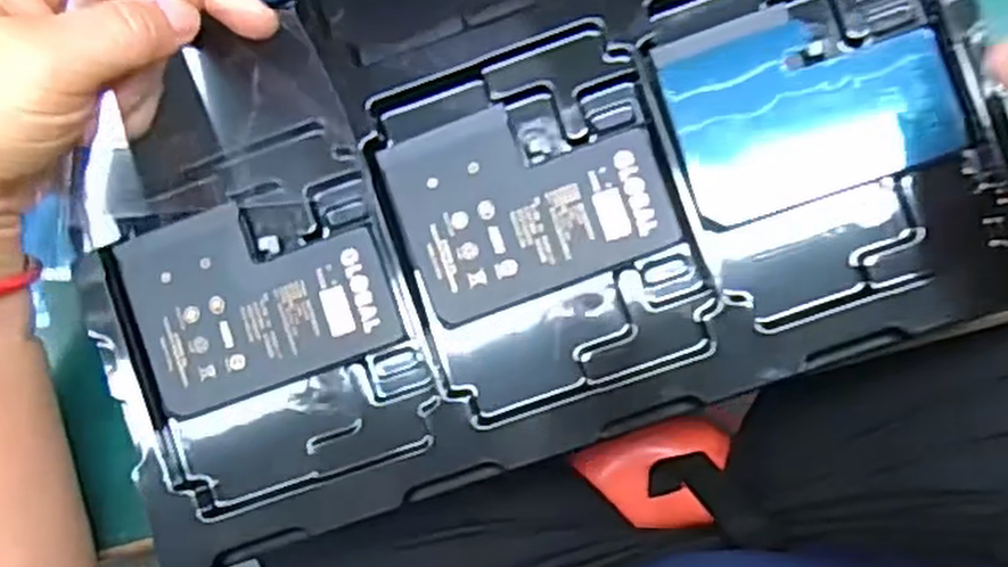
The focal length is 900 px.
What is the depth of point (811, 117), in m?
0.302
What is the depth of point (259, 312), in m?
0.315
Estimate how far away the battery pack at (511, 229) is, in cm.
31.0
